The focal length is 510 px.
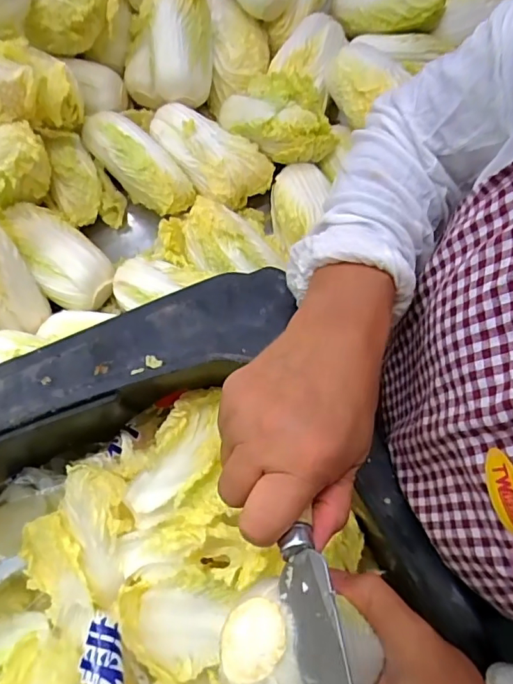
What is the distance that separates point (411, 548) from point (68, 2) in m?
0.544

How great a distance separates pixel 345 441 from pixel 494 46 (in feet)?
0.748

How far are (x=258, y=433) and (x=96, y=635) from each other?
20.9 centimetres

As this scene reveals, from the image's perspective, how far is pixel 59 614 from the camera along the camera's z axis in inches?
16.39

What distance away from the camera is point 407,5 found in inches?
21.31

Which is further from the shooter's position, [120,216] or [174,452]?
[120,216]

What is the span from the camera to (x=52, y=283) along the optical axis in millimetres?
502

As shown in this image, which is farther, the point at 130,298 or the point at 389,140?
the point at 130,298

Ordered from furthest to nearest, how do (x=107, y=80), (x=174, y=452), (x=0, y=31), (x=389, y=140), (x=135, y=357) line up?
(x=107, y=80) → (x=0, y=31) → (x=174, y=452) → (x=135, y=357) → (x=389, y=140)

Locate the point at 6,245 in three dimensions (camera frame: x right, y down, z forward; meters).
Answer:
(-0.235, -0.090, 0.475)

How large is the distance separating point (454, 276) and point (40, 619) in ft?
1.374

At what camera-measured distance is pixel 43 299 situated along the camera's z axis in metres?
0.508

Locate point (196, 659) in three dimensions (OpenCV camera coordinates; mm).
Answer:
(-47, 248, 396)

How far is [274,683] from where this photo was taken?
0.212 meters

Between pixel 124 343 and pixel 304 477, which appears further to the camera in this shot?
pixel 124 343

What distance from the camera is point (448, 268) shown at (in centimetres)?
29.7

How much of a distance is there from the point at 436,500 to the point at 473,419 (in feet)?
0.243

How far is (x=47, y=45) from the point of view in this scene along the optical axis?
52.4 centimetres

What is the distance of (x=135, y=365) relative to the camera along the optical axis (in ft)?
1.254

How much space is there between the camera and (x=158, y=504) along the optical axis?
410mm

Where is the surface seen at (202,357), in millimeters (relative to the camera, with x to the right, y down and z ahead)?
(-41, 12, 379)

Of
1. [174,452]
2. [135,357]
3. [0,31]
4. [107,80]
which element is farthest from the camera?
[107,80]

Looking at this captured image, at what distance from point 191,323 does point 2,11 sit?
0.353m
